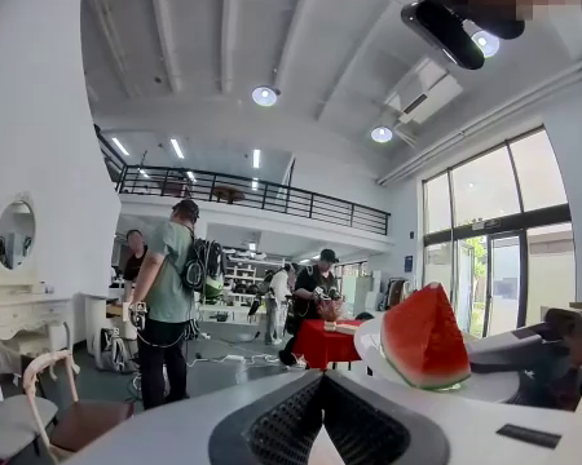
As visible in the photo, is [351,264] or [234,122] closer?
[234,122]

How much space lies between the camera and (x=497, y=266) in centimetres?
251.1

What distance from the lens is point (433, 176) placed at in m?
4.665

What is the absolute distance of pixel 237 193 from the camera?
5.285 meters

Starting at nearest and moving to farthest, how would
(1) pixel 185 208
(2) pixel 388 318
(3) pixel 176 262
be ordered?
(2) pixel 388 318 → (3) pixel 176 262 → (1) pixel 185 208

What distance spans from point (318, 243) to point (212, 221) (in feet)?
9.222

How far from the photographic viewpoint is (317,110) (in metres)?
5.449

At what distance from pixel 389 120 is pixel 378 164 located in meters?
1.546

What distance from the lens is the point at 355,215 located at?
5570 millimetres

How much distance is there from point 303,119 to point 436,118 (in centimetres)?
372.6

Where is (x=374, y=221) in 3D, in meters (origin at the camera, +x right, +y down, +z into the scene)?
(2.490, -0.394, 5.627)

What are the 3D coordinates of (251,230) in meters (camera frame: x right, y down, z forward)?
(-0.997, -0.061, 5.020)

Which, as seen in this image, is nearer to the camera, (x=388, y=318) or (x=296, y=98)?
(x=388, y=318)

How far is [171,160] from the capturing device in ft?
22.657

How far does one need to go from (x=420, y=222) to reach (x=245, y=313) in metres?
5.233

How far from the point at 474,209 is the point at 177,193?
7109mm

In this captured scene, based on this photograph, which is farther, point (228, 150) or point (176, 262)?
point (228, 150)

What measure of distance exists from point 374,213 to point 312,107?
11.873 feet

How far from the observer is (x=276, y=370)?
2000 mm

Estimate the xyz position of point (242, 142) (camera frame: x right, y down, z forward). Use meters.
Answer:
(-1.409, -2.598, 5.603)

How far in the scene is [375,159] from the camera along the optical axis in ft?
19.800

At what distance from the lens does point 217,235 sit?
17.886ft

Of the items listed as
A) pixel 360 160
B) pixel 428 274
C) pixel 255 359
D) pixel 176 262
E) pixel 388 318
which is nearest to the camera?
pixel 388 318
